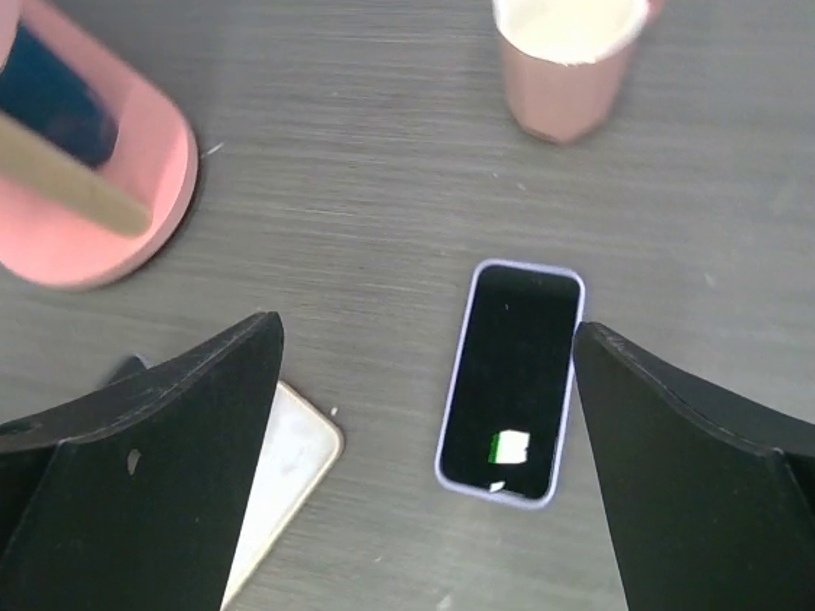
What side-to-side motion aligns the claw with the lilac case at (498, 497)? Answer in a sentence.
For the fingers to line up with the lilac case, the hand should shift 4.1 cm right.
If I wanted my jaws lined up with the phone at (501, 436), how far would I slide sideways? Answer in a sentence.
The sideways correction needed to align the end effector with the phone at (501, 436) is 4.4 cm right.
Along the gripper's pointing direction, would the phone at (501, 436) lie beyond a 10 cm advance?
no
